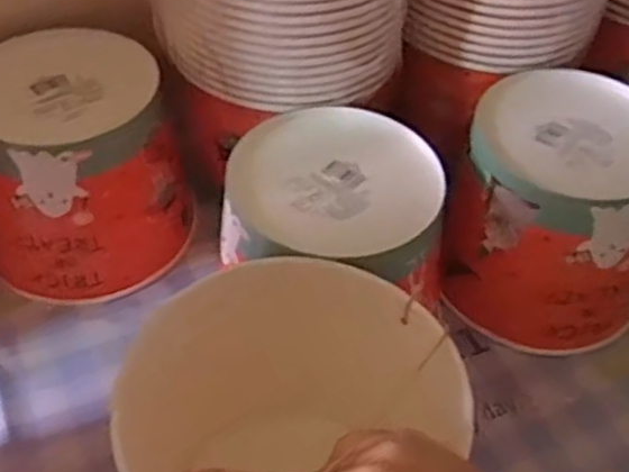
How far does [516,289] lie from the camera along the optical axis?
53.1 centimetres

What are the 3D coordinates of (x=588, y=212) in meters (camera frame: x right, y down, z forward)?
(0.165, -0.015, 0.476)

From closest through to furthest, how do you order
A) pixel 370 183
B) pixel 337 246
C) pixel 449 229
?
pixel 337 246 < pixel 370 183 < pixel 449 229

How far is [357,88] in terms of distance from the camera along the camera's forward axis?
20.43 inches

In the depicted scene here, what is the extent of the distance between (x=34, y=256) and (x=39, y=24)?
168mm

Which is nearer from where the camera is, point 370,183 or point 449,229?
point 370,183

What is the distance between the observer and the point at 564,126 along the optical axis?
52.7cm

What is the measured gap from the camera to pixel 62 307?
564 millimetres

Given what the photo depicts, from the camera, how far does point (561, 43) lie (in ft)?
1.78

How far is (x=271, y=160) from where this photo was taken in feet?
1.60

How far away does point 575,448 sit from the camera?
516mm

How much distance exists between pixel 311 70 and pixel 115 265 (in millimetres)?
197

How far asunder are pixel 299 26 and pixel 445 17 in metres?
0.13

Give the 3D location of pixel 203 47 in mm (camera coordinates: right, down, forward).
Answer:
(-70, -121, 498)

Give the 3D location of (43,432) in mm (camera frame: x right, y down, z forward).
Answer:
(-170, 121, 506)

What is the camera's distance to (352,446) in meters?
0.34

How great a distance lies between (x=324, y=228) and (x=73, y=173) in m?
0.17

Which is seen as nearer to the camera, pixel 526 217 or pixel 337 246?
pixel 337 246

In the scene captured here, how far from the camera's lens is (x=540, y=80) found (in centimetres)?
54.2

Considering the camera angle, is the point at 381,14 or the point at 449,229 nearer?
the point at 381,14

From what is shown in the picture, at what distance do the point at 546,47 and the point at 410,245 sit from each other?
0.644 feet

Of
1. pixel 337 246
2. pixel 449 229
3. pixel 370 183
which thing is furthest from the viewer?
pixel 449 229

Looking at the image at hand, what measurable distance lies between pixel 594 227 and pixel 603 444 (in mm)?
144
